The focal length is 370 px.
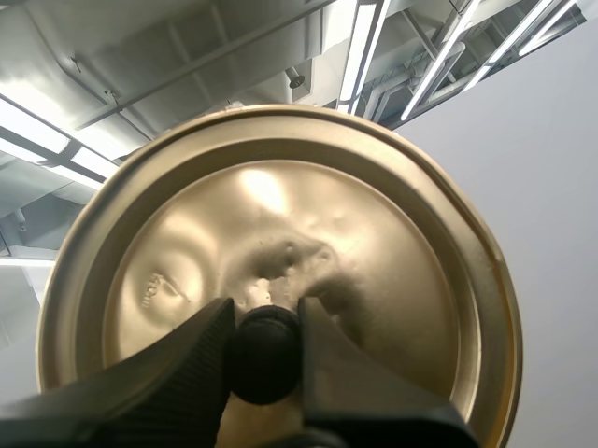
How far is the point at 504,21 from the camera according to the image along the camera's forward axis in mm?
2395

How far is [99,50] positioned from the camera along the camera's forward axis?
3.487 ft

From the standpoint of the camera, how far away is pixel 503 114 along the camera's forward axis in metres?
0.411

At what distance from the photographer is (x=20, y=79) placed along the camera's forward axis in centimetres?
105.8

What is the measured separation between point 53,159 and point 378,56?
147.6cm

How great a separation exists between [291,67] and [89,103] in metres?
0.750

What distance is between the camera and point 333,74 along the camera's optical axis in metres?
1.761

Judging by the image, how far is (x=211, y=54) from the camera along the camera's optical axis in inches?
48.30

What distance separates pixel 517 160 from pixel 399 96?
6.013 feet

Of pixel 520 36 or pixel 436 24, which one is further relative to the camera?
pixel 520 36

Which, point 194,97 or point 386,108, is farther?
point 386,108

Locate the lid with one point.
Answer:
(374, 281)

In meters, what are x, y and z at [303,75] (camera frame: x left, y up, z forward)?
(0.010, 0.635, 1.552)

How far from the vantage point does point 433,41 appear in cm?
189.9

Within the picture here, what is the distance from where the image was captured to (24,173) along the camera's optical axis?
170.9cm

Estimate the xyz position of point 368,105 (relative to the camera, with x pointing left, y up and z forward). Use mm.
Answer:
(-353, 657, 2032)

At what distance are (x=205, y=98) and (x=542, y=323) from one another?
4.384ft

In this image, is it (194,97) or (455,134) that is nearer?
(455,134)
